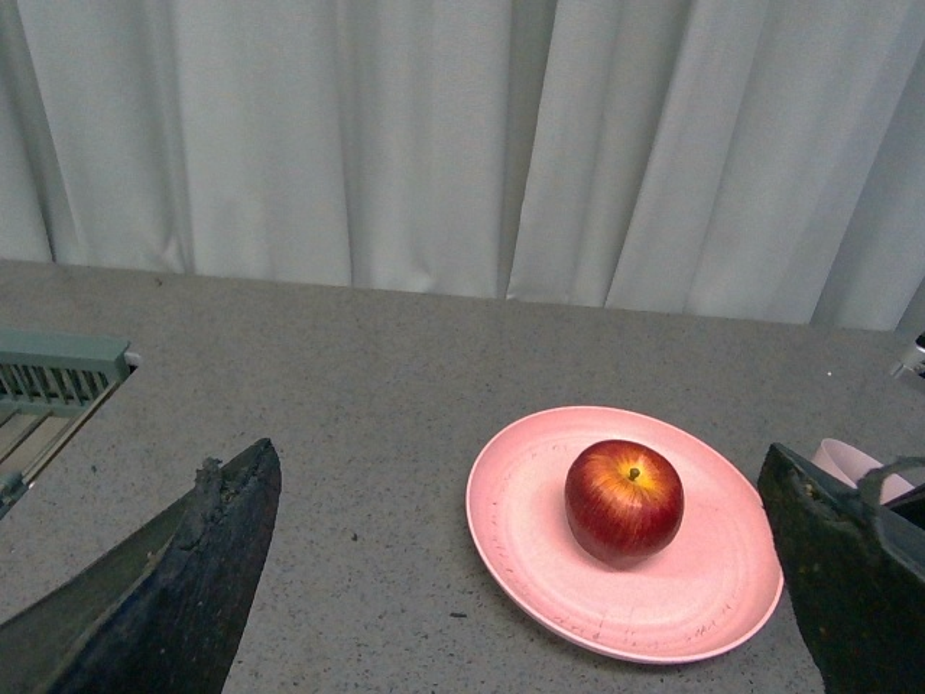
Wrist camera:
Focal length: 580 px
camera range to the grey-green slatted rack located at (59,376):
59.0cm.
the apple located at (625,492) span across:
7.6cm.
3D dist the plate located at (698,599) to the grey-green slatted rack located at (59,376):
62.6cm.
